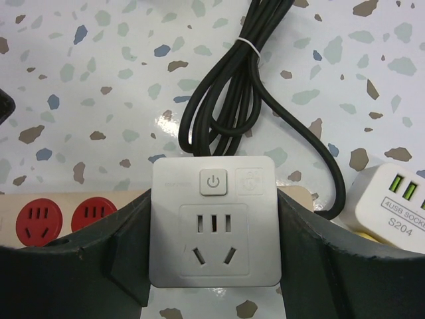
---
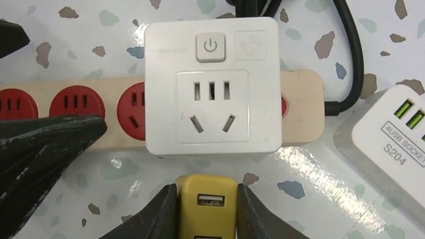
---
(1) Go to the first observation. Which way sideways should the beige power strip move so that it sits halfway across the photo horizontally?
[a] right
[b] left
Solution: a
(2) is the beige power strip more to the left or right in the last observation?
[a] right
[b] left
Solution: a
